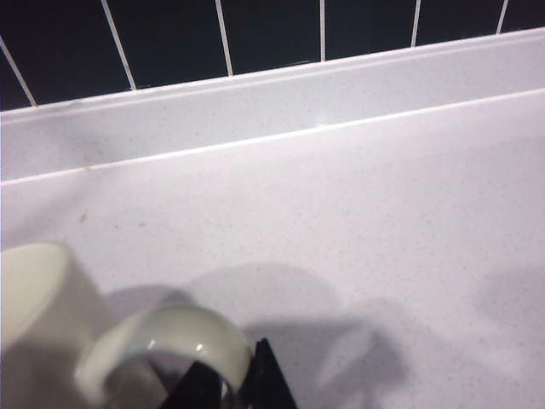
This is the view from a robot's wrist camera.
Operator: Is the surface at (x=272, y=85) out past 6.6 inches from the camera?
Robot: yes
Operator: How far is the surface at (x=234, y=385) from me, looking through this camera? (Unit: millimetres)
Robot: 85 millimetres
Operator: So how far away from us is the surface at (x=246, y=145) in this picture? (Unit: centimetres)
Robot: 33.7 centimetres
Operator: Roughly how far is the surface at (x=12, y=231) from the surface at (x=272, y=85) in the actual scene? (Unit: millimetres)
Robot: 220 millimetres
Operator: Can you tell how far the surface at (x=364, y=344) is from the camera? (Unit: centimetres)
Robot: 19.1 centimetres
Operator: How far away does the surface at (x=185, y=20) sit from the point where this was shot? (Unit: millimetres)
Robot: 286 millimetres
